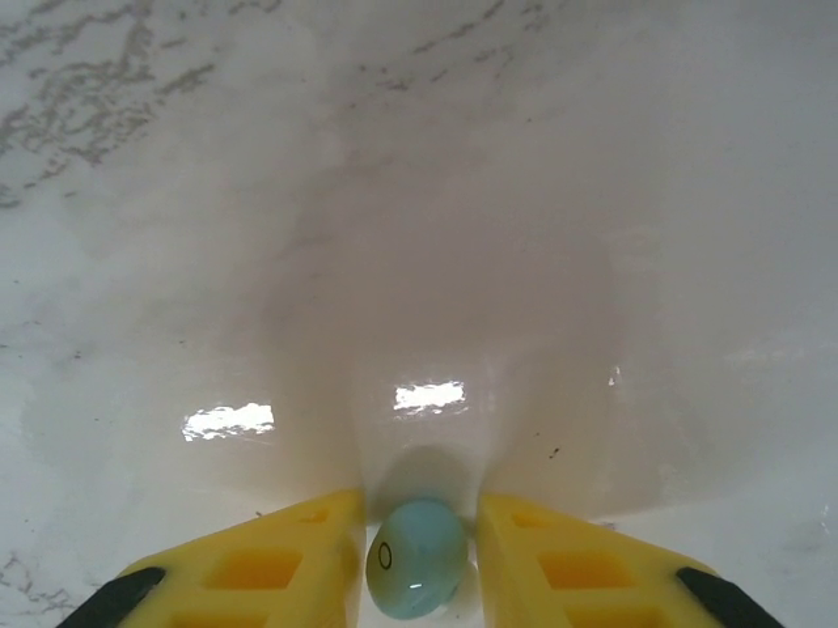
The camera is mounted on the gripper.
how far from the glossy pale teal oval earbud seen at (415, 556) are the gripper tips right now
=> The gap from the gripper tips to the glossy pale teal oval earbud seen at (415, 556) is around 1.0 cm.
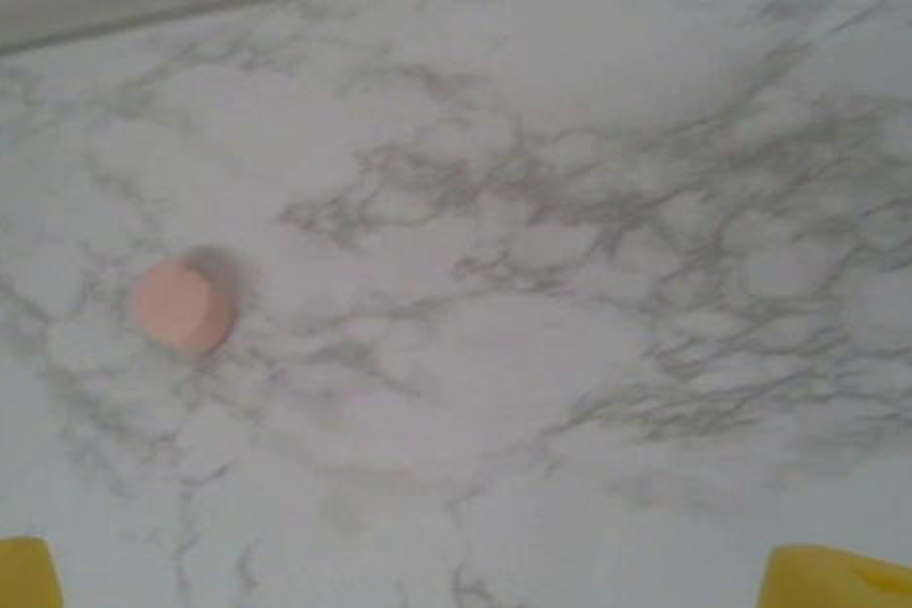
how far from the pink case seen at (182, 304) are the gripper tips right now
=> The gap from the gripper tips to the pink case seen at (182, 304) is around 31.4 cm.
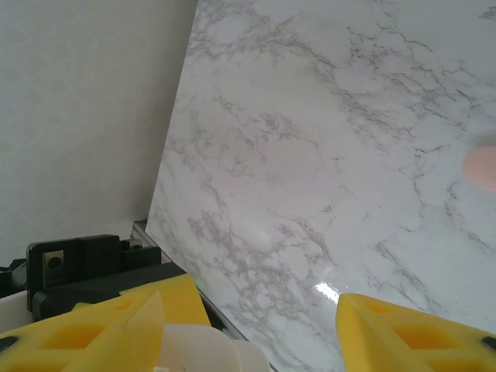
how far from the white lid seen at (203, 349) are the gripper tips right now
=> The gap from the gripper tips to the white lid seen at (203, 349) is around 1.8 cm.
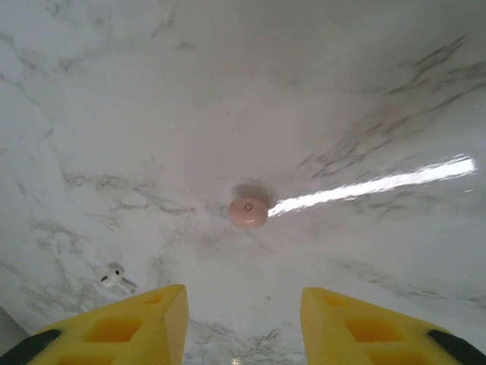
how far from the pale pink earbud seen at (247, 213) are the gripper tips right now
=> The gap from the gripper tips to the pale pink earbud seen at (247, 213) is around 6.6 cm.
